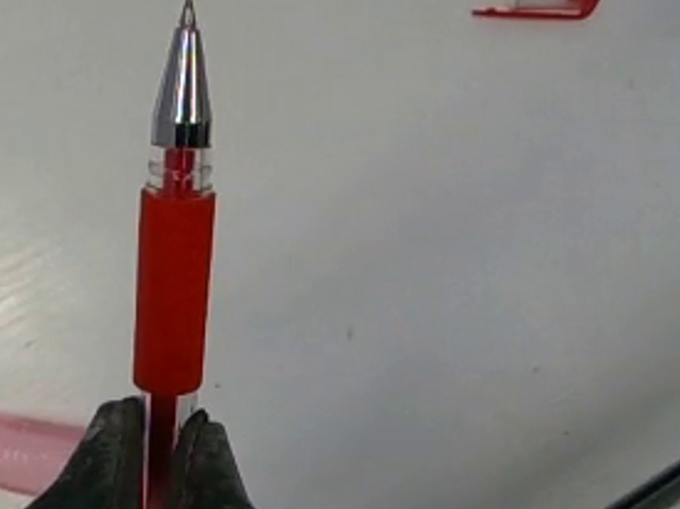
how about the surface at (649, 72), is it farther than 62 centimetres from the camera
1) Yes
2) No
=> 2) No
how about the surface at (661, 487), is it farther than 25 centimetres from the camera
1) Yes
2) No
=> 1) Yes
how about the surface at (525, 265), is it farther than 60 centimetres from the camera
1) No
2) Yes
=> 1) No
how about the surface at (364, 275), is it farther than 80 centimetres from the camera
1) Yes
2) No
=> 2) No
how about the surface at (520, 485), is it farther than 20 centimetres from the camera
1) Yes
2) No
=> 1) Yes
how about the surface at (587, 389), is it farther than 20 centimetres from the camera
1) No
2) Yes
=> 2) Yes
